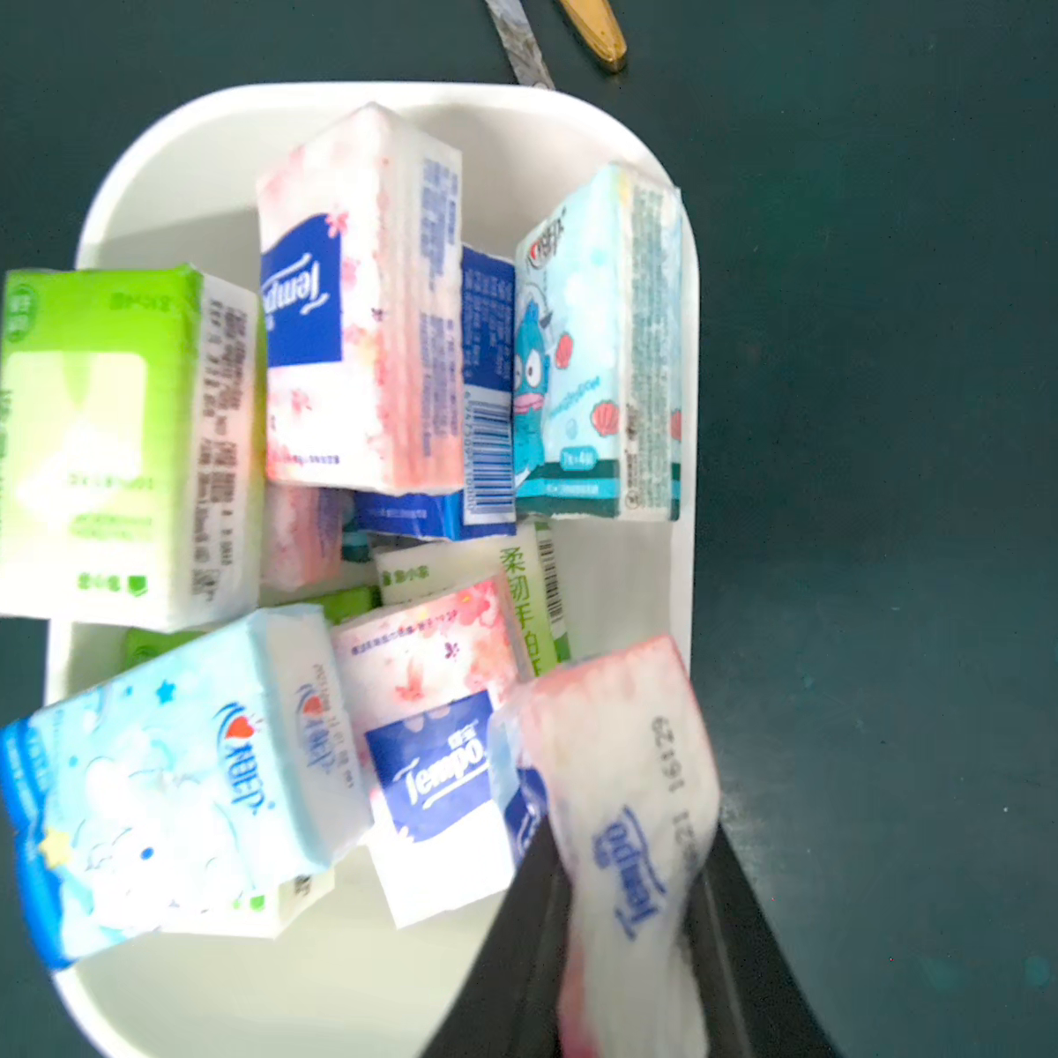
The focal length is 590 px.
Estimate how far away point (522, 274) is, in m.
0.165
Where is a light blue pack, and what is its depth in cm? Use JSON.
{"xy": [182, 784], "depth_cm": 13.1}
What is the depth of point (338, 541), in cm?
18.6
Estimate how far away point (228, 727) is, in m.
0.129
